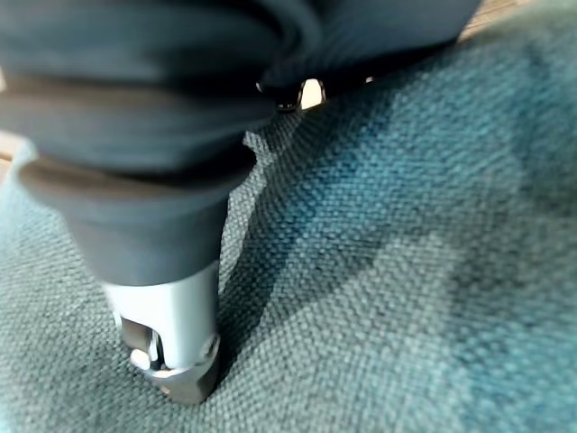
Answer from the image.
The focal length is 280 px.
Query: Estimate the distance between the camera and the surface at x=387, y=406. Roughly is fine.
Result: 0.07 m
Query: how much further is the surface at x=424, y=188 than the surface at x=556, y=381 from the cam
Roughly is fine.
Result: 0.02 m
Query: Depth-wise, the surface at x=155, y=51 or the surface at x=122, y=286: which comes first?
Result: the surface at x=155, y=51
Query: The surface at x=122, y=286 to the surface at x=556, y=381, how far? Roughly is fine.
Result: 0.08 m
